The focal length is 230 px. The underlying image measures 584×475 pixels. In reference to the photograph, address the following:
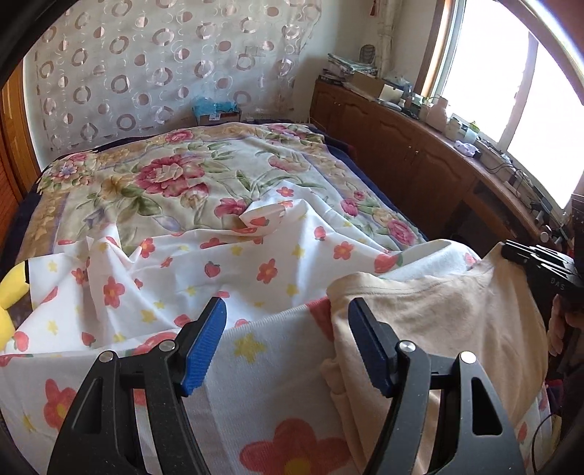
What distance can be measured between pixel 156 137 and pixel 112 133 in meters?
0.793

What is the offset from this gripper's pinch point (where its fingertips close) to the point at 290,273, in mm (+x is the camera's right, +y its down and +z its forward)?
(8, 16, 290)

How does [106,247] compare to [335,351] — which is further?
[106,247]

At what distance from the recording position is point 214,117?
4.214 feet

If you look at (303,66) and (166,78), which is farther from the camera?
(303,66)

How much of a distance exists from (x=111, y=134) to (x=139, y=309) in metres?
1.617

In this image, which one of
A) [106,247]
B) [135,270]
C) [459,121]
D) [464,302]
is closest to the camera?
[464,302]

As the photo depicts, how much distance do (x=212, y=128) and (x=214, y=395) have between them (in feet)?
3.694

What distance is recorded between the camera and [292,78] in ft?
4.736

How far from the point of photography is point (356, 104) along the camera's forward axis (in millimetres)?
1305

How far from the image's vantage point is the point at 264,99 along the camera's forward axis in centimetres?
150.7

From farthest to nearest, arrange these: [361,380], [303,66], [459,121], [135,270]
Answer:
[303,66] > [459,121] > [135,270] > [361,380]

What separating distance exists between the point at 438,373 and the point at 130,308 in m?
0.409

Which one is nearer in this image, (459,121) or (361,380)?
(361,380)

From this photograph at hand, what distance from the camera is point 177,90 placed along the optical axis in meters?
1.186

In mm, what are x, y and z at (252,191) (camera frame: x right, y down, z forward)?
(-103, -167, 681)

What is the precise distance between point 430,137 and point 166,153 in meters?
1.291

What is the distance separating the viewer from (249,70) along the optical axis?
1.291 metres

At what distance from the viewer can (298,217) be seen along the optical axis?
0.466 metres

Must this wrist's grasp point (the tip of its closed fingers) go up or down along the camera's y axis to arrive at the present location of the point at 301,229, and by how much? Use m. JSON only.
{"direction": "up", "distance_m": 0.068}

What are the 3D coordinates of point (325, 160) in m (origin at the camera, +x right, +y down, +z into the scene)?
(0.170, -0.365, 0.910)

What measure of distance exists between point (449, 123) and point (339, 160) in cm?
88.0

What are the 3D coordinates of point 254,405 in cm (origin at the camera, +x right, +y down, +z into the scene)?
(-2.0, 9.8, 11.3)

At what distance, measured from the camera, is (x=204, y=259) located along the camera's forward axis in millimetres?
462

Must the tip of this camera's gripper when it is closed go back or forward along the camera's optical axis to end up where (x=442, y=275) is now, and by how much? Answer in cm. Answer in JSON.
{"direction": "forward", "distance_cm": 7.9}

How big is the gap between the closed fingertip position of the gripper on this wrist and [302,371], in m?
0.048

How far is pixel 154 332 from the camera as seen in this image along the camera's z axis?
0.315 metres
